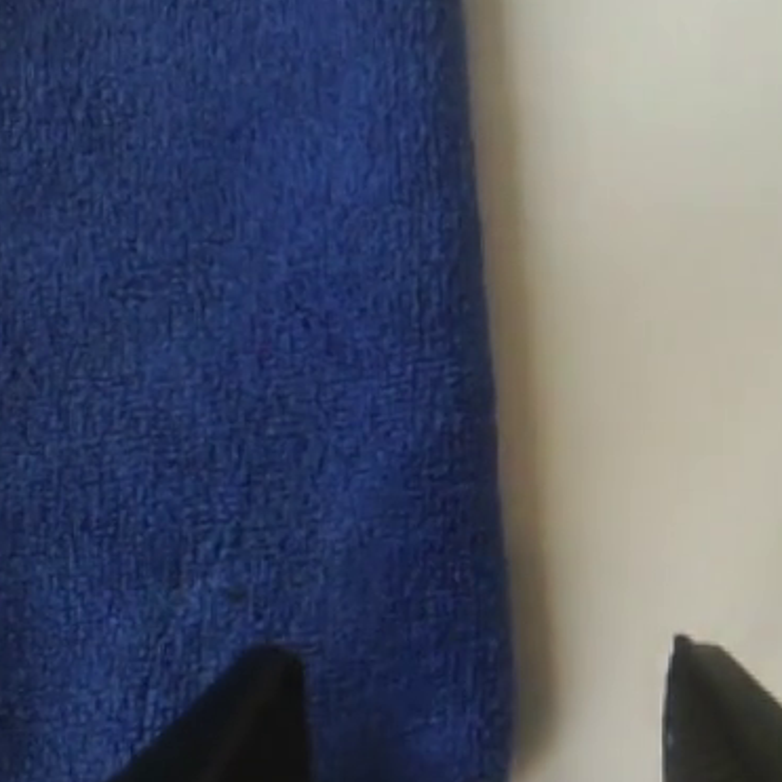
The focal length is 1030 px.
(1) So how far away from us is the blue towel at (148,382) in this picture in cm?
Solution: 14.3
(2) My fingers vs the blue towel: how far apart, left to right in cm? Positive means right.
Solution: -4.6
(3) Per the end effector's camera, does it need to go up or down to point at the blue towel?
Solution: up
